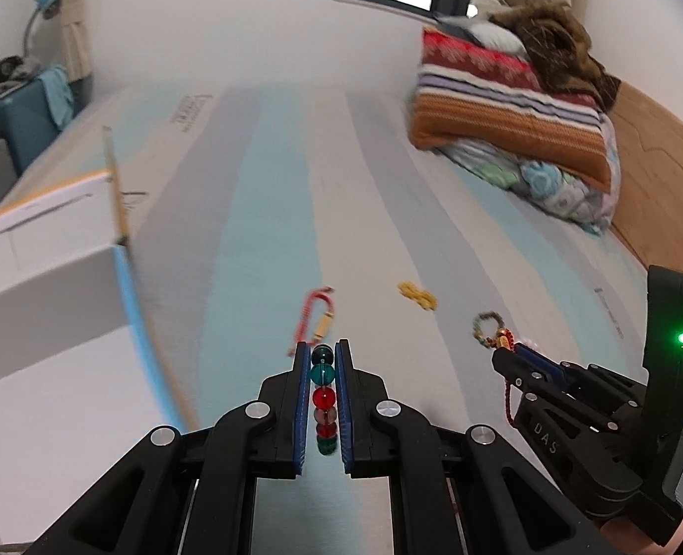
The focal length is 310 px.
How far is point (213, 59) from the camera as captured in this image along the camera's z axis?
0.85 m

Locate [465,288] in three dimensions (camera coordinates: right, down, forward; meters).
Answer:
(0.198, 0.017, 0.459)

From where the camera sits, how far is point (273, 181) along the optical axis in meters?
0.58

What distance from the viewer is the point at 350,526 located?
0.705 ft

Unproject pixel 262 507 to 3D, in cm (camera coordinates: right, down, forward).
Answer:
(-6.8, 20.9, 21.3)

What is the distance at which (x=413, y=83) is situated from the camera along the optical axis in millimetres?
1039

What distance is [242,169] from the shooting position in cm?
59.5

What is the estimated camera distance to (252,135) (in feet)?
2.35

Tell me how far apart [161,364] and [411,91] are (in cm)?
126.4

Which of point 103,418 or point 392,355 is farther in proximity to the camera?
point 392,355

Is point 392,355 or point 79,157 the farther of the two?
point 79,157

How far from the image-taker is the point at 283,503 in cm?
22.0

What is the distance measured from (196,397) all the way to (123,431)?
0.299 feet

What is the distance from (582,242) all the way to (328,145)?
0.80 meters

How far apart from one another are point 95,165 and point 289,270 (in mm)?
609

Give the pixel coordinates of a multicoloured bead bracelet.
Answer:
(324, 398)

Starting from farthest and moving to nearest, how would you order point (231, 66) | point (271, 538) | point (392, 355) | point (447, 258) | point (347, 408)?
point (231, 66) → point (447, 258) → point (392, 355) → point (271, 538) → point (347, 408)

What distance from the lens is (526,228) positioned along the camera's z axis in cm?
67.1
